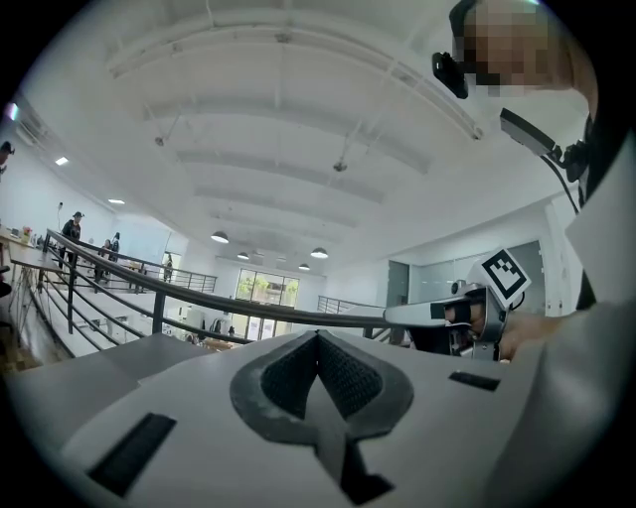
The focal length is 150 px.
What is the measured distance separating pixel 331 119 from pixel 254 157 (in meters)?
1.957

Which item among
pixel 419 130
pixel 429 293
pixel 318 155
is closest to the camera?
pixel 419 130

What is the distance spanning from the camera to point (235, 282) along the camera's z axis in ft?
21.359

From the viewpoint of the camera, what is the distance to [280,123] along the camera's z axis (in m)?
1.964

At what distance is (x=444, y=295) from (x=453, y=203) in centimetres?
276.3

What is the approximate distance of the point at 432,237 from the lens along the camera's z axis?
90.03 inches

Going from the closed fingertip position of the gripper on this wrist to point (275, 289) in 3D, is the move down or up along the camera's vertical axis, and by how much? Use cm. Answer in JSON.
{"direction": "down", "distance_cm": 150.7}

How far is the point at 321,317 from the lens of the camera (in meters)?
0.907

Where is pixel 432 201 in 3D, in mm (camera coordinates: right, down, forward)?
(2217, -1034, 2371)

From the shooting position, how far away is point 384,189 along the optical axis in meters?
3.371

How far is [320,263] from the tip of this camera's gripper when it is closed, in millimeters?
7197

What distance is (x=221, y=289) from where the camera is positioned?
6.315 meters

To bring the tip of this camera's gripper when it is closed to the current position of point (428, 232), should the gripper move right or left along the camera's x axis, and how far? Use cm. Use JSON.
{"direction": "right", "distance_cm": 206.1}

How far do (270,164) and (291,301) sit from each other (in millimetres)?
5616

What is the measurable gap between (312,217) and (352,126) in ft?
10.553

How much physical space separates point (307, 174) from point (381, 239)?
8.363 ft

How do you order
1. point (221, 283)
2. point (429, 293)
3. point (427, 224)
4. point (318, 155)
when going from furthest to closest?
point (221, 283) > point (429, 293) > point (318, 155) > point (427, 224)

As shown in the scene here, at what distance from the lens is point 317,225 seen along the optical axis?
18.043 feet

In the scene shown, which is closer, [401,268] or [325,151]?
[325,151]

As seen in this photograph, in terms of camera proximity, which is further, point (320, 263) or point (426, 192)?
point (320, 263)

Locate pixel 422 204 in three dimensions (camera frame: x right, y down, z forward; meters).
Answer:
(2.159, -1.041, 2.612)

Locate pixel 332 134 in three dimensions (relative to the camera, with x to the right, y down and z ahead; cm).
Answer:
(27.5, -214.7, 222.2)

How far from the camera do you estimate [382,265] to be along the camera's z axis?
162.57 inches

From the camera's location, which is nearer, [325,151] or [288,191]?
[325,151]

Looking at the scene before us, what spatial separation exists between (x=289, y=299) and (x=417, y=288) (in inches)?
206.92

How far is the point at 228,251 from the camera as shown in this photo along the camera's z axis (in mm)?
6558

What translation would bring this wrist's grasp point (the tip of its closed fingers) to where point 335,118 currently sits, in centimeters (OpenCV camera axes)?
(28.9, -225.7, 179.3)
